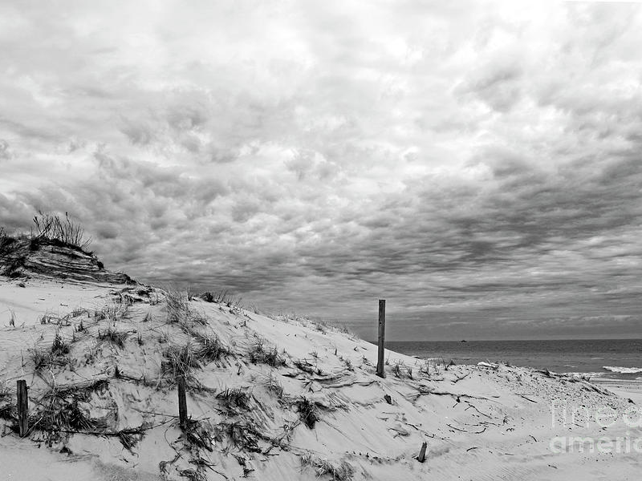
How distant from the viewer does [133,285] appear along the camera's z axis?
15761 mm

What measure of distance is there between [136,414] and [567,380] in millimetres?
17469

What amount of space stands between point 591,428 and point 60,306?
50.0 feet

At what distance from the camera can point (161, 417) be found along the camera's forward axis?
8065 mm

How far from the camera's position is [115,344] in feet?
30.8

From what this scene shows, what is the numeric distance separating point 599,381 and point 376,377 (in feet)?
78.1

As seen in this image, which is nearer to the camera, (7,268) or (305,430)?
(305,430)

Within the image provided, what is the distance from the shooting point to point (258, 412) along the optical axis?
9225 millimetres

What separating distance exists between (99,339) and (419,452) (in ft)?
23.6

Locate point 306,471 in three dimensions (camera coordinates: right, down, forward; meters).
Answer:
(-0.25, 4.16, 8.24)

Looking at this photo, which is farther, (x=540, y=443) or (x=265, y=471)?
(x=540, y=443)

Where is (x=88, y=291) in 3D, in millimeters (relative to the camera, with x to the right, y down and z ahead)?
(-7123, 1573, 14326)

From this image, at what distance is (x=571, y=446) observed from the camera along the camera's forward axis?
12.0 metres

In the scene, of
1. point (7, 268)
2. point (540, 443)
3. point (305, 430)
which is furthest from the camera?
point (7, 268)

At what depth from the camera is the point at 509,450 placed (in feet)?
37.0

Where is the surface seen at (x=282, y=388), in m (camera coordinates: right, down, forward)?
(-0.85, 3.28, 10.16)

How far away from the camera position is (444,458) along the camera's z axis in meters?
10.2

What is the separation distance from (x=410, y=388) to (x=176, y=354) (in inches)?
275

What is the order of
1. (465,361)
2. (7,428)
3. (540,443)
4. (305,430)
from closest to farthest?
(7,428) → (305,430) → (540,443) → (465,361)

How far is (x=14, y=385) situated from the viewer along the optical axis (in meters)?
7.64

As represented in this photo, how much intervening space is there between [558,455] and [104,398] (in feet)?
34.7

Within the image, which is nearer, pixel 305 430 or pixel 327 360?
pixel 305 430

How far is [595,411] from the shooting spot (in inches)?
614
